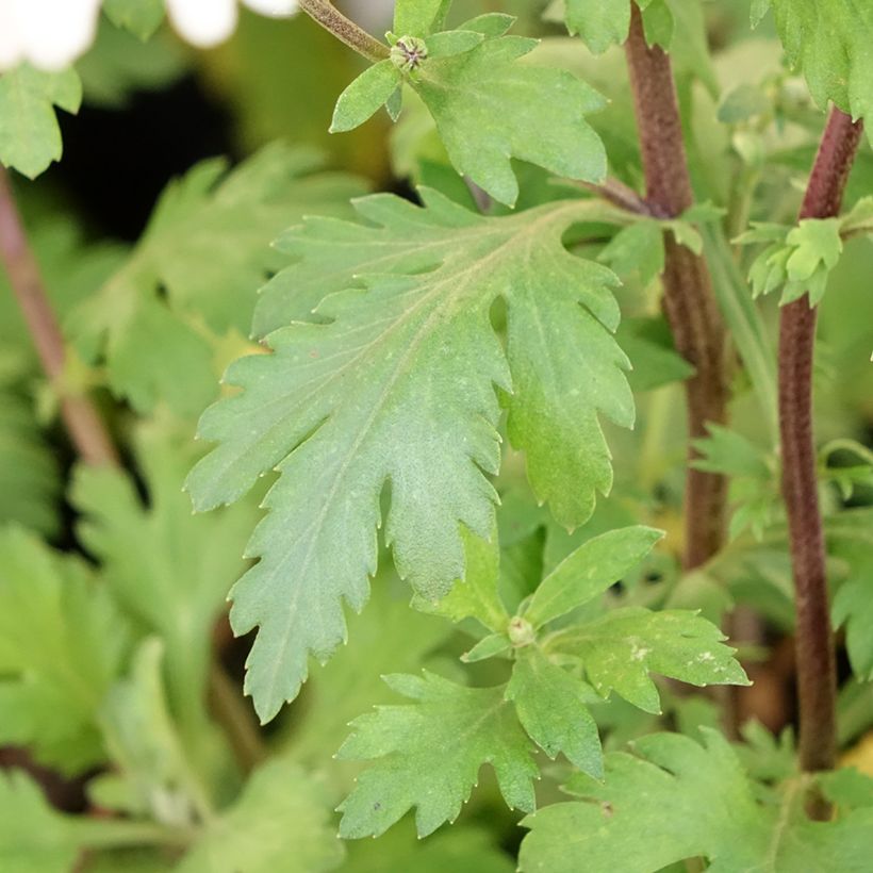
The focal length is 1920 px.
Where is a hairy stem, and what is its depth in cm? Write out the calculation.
Pixel: (806, 476)
Edge pixels: (811, 811), (833, 114)
Apparent size = √((833 − 811)² + (811 − 114)²) = 697 px
Actual size ≈ 8.5 cm
Distance = focal length × actual size ÷ apparent size = 1920 × 8.5 ÷ 697 = 23.4 cm
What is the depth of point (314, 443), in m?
0.209
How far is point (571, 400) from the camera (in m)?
0.211
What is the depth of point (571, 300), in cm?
21.4
